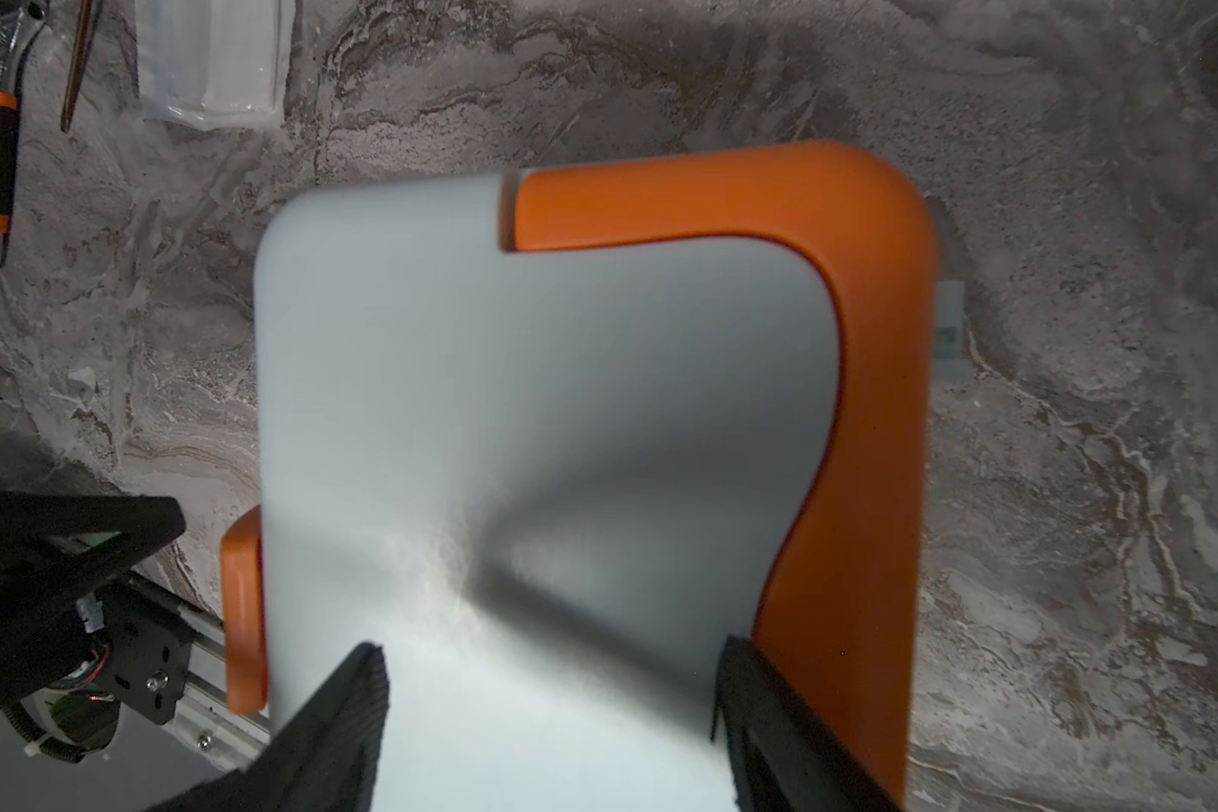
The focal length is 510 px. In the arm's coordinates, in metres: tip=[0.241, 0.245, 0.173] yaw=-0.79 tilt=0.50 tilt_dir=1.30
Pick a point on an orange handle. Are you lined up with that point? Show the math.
Orange handle: pixel (859, 334)
Going straight down, the gripper lands at: (574, 647)
Error right in the picture ≈ 0.050 m
Error up in the picture ≈ 0.060 m
Picture right, in the arm's axes = (cos(yaw), sin(yaw)) = (cos(-0.79), sin(-0.79)) = (0.704, -0.710)
Picture up, in the arm's axes = (-sin(yaw), cos(yaw)) = (0.710, 0.704)
Move = error right × picture right + error up × picture up = 0.050 × (0.704, -0.710) + 0.060 × (0.710, 0.704) = (0.078, 0.007) m
New position = tip + move = (0.241, 0.245) + (0.078, 0.007) = (0.319, 0.252) m
Distance to move = √(0.078² + 0.007²) = 0.078 m
Lined up (within 0.02 m)? 0.078 ≥ 0.02, so no
